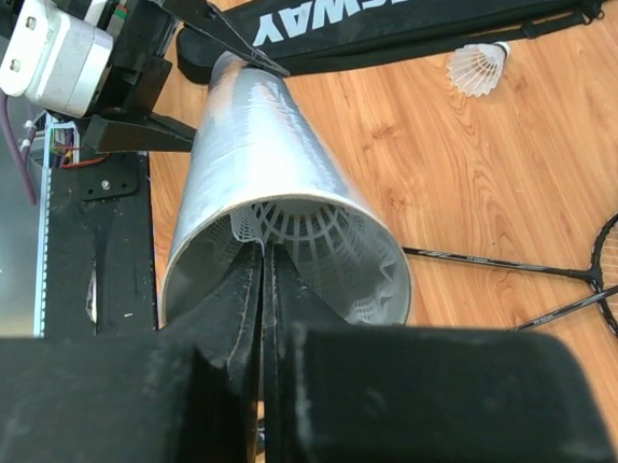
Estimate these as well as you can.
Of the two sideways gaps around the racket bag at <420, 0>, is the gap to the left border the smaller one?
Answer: no
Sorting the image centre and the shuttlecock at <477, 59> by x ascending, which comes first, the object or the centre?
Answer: the centre
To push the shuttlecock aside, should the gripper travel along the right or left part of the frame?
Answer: right
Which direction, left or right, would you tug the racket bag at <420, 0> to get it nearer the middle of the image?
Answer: left
